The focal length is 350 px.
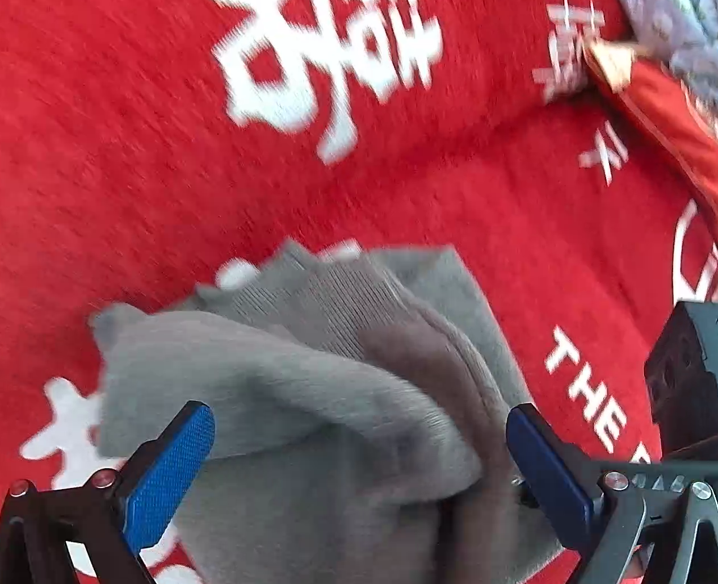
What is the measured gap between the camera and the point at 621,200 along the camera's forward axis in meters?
0.326

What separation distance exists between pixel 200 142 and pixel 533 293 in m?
0.286

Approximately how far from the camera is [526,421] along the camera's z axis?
9.3cm

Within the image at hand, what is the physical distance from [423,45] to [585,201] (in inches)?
9.88

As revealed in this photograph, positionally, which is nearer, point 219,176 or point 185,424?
point 185,424

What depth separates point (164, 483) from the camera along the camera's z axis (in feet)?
0.236

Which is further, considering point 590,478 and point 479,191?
point 479,191

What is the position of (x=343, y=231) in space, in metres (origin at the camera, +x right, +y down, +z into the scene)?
(-0.014, -0.052, 0.301)

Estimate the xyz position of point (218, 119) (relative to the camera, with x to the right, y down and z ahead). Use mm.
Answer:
(-86, -106, 184)

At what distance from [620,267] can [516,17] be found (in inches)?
11.18

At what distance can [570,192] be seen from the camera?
1.116ft

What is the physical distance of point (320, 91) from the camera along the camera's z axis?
213 mm

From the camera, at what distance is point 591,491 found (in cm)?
5.8

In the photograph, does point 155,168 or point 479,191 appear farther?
point 479,191

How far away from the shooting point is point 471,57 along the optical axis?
0.265 m

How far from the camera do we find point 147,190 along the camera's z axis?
187 millimetres

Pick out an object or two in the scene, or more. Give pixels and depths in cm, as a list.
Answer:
- small grey knit garment [331, 404]: 13.8 cm

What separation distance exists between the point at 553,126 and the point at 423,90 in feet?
0.748
